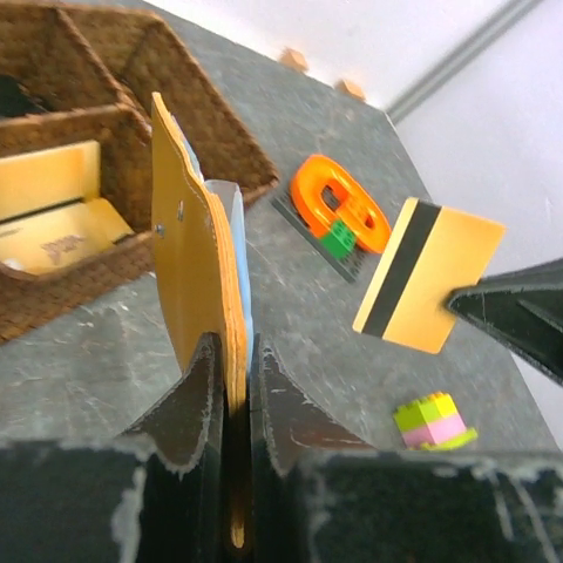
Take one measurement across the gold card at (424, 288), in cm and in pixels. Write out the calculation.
Real span ≈ 8.3 cm
Opposite edges: (401, 344), (457, 210)
Span in the image = sqrt((457 - 401)^2 + (344 - 210)^2) = 145 px
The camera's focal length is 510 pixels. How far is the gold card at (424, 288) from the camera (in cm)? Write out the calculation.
Distance from the camera = focal length * real span / span in the image = 510 * 8.3 / 145 = 29.2 cm
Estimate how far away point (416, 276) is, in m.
0.277
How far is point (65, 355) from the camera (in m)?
0.319
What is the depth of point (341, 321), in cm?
51.9
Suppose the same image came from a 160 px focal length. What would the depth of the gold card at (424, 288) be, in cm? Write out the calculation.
Distance from the camera = focal length * real span / span in the image = 160 * 8.3 / 145 = 9.2 cm
